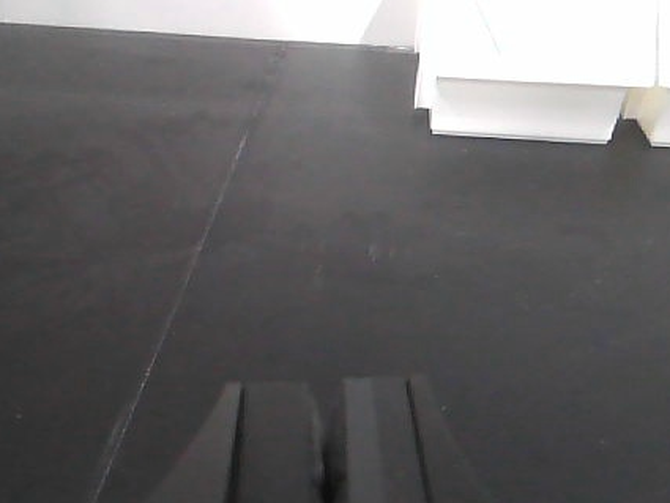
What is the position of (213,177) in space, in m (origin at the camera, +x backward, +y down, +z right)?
(-0.507, -0.049, -0.079)

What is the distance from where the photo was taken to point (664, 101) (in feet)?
1.789

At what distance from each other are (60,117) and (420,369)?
363 mm

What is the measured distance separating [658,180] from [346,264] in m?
0.238

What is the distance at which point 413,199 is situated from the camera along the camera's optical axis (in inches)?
19.33

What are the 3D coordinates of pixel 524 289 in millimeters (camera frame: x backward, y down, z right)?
(-414, 20, 100)

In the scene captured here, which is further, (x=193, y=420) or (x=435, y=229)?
(x=435, y=229)

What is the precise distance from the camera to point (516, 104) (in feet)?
1.816

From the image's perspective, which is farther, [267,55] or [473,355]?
[267,55]

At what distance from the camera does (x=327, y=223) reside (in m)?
0.463

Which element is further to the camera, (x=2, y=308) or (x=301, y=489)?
(x=2, y=308)

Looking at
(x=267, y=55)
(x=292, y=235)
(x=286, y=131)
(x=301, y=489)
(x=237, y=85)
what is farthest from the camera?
(x=267, y=55)

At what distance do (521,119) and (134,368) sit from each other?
1.119ft

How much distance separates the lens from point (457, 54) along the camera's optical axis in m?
0.535

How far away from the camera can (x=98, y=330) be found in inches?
14.66

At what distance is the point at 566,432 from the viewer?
0.329 metres

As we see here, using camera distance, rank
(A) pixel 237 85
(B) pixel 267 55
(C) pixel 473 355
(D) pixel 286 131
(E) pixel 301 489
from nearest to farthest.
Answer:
1. (E) pixel 301 489
2. (C) pixel 473 355
3. (D) pixel 286 131
4. (A) pixel 237 85
5. (B) pixel 267 55

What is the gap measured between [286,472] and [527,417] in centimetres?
26.1

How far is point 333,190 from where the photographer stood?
49.8cm

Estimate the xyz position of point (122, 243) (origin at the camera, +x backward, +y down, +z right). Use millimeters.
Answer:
(-437, -5, -120)

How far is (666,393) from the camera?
13.87 inches

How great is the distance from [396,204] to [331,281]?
0.094 metres

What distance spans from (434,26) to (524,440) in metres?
0.319
